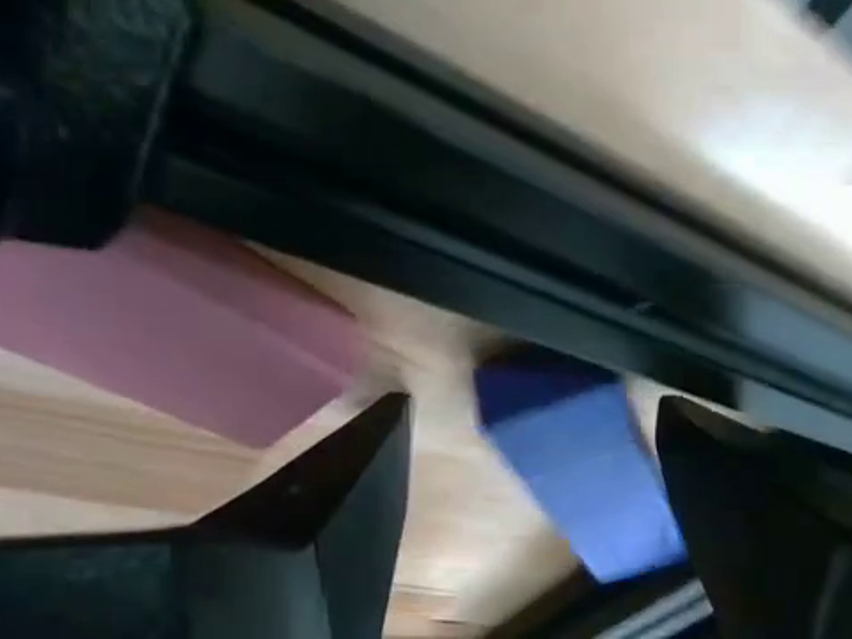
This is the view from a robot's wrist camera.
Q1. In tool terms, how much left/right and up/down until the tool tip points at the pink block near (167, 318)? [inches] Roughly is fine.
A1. left: 2in, then up: 1in

